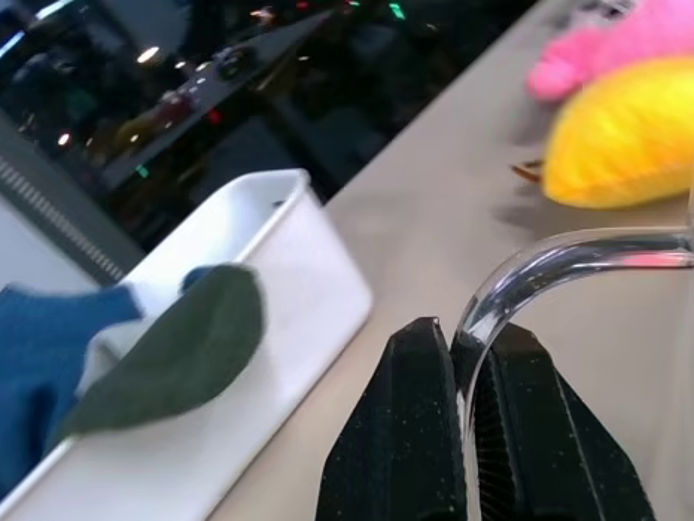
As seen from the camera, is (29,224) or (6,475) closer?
(6,475)

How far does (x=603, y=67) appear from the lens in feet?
1.054

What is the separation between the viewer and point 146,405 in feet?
0.731

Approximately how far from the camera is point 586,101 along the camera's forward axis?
0.268 m

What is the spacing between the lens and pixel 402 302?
0.325 m

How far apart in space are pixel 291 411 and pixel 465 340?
236 millimetres

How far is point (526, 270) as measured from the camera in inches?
3.20

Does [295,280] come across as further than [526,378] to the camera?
Yes

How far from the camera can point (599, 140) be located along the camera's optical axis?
252 mm

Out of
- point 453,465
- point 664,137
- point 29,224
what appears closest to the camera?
point 453,465

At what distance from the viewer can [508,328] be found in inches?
3.27

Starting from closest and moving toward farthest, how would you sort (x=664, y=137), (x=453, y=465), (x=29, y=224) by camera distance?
(x=453, y=465)
(x=664, y=137)
(x=29, y=224)

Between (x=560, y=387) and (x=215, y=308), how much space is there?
0.627 ft

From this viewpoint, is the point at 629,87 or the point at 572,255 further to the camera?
the point at 629,87

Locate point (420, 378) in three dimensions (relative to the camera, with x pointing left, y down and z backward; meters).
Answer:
(-0.009, 0.015, -0.073)

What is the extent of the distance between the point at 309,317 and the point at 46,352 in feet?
0.420

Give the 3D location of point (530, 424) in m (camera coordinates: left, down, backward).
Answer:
(-0.021, 0.019, -0.065)

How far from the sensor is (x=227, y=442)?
0.279 m

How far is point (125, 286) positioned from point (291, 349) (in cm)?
10.6

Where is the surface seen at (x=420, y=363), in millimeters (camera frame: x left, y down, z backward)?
(-10, 13, -75)

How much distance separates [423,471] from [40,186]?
2.059 feet

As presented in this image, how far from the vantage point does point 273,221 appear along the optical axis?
28.4cm

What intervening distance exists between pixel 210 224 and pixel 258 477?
155 millimetres
